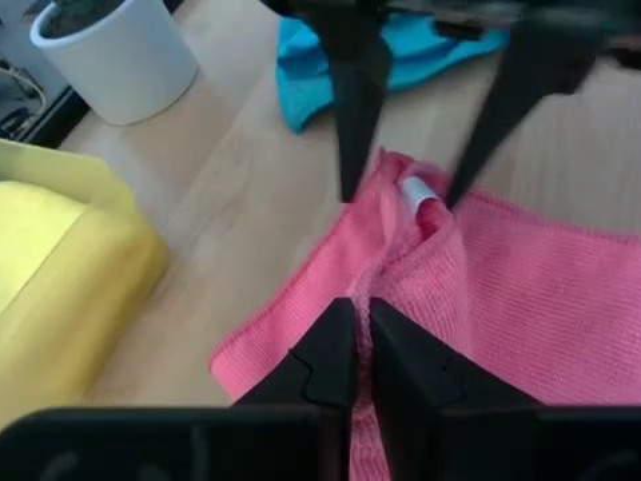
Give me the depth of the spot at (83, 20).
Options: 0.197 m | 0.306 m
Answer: 0.306 m
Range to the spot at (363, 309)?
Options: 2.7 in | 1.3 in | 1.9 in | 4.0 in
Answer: 4.0 in
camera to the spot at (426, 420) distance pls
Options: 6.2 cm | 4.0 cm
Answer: 6.2 cm
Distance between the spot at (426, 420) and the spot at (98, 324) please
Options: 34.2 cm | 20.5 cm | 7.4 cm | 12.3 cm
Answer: 20.5 cm
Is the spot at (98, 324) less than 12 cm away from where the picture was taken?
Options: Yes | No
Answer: No
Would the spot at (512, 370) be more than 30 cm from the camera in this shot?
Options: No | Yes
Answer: No
